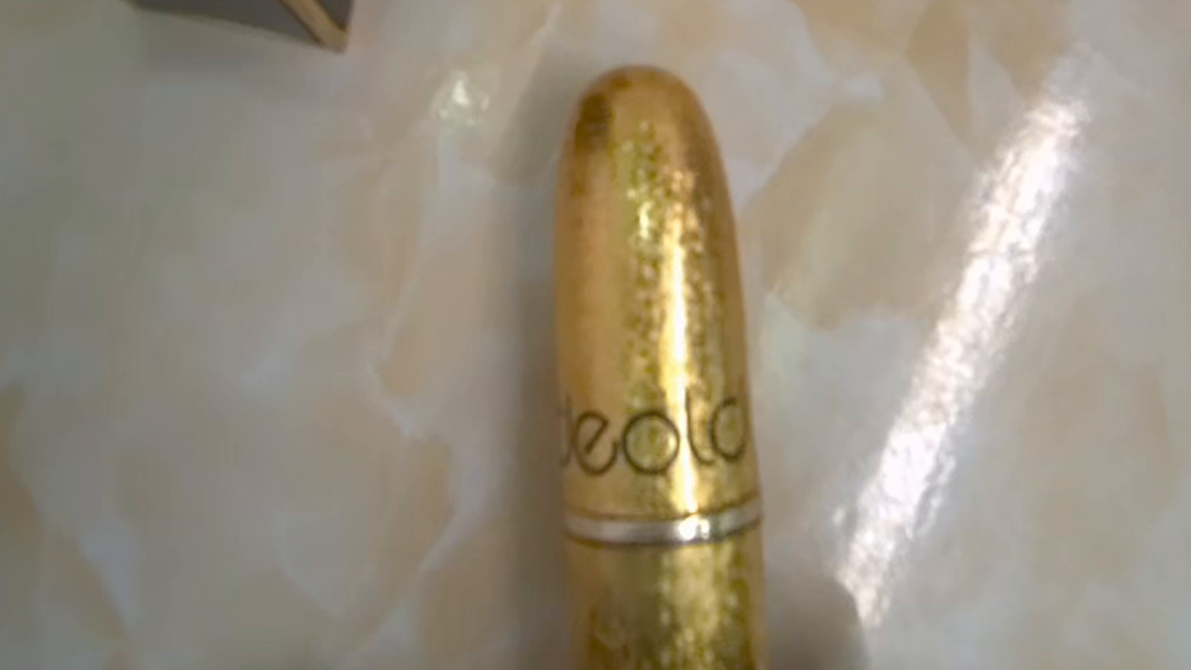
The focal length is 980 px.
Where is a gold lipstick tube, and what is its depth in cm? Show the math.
Location: (662, 491)
Opposite edges: (564, 504), (759, 494)
Size in pixels = sqrt((759 - 564)**2 + (504 - 494)**2) = 195 px
Real size ~ 1.8 cm
Depth = focal length * real size / size in pixels = 980 * 1.8 / 195 = 9.0 cm
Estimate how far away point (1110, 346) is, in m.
0.114
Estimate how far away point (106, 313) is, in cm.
10.1
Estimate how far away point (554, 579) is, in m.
0.104
